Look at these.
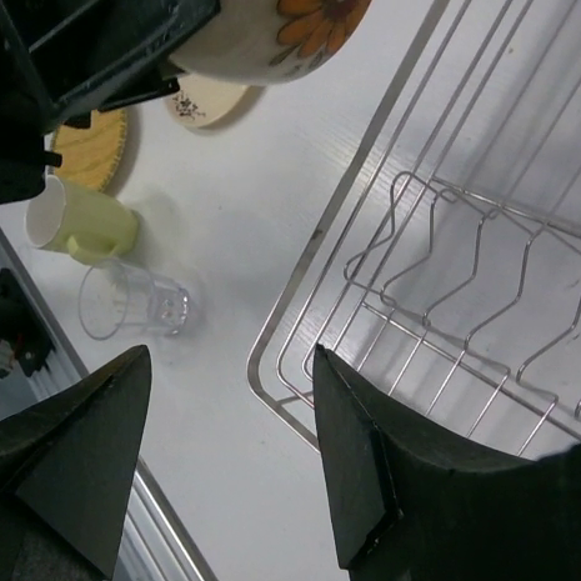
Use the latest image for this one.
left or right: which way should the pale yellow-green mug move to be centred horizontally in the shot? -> right
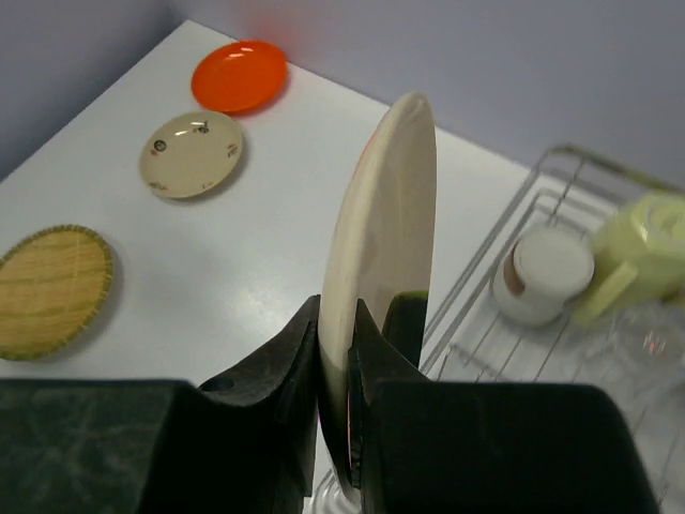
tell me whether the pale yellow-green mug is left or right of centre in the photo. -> right
